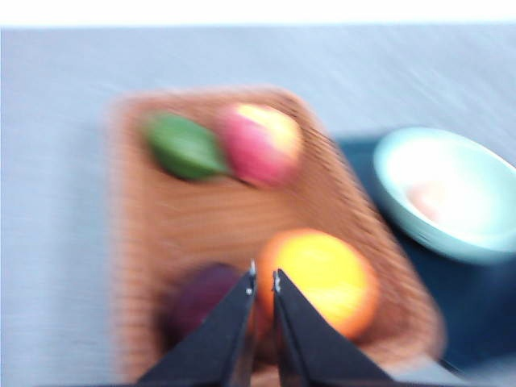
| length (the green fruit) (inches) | 3.3 |
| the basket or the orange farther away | basket |
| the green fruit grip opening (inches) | 2.1 |
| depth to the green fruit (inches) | 13.4 |
